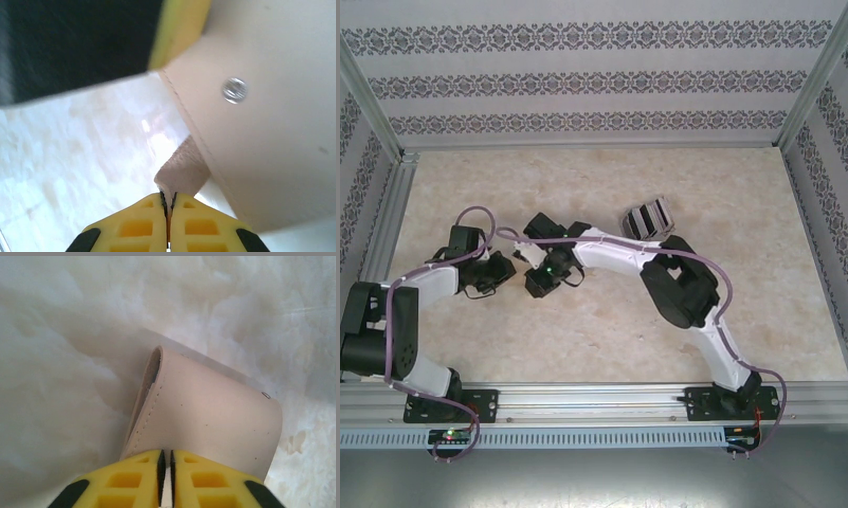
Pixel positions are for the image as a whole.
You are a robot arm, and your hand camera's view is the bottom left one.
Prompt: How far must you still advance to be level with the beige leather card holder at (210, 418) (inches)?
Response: 0.5 in

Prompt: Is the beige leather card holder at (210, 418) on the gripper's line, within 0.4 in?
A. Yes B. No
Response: B

